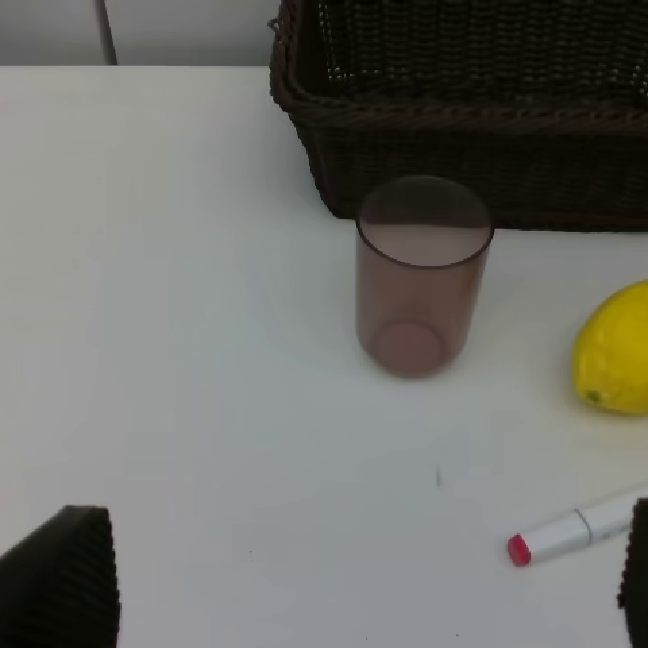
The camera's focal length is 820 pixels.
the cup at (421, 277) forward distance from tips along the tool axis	25.9 cm
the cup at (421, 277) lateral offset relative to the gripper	right 3.3 cm
